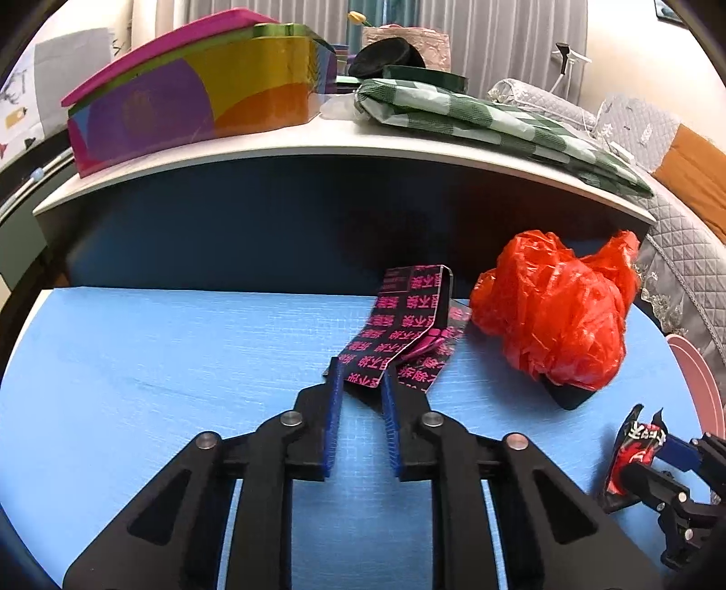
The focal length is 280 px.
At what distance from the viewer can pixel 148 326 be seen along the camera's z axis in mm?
158

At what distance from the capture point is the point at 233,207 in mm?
142

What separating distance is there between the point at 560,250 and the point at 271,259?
0.162 meters

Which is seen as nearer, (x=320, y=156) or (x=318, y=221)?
(x=320, y=156)

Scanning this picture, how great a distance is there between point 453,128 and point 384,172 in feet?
0.171

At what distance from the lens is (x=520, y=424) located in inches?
5.02

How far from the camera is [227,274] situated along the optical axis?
177 mm

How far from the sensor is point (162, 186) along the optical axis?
12.8cm

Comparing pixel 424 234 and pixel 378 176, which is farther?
pixel 424 234

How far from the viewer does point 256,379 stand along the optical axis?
14.2cm

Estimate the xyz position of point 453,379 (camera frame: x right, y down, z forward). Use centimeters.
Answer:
(5.1, 4.7, 14.8)

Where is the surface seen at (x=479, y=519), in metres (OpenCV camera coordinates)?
(0.025, 0.047, 0.041)

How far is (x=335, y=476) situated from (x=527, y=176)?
18.3 cm

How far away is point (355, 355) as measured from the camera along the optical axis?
0.142 m

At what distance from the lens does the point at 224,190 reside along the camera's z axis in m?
0.135

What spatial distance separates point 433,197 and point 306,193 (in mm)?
68

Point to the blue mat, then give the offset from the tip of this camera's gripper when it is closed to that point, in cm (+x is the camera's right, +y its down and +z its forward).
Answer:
(181, 354), offset (-11.4, 0.2, 1.6)

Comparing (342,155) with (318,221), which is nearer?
(342,155)

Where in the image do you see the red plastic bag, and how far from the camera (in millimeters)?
(558, 309), 94 millimeters

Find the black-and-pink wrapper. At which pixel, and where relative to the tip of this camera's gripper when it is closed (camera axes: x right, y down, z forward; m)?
(399, 336), offset (0.019, -0.014, 0.012)
